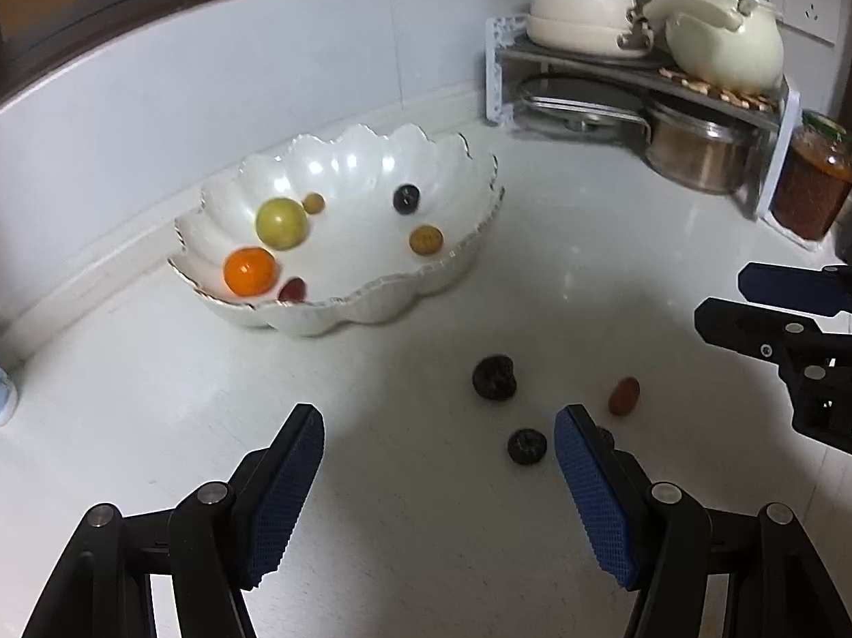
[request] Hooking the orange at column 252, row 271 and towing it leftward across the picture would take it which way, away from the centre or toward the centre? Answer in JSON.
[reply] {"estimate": "away from the centre"}
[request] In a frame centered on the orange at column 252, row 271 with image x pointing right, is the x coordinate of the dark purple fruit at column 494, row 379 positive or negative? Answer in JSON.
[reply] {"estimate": "positive"}
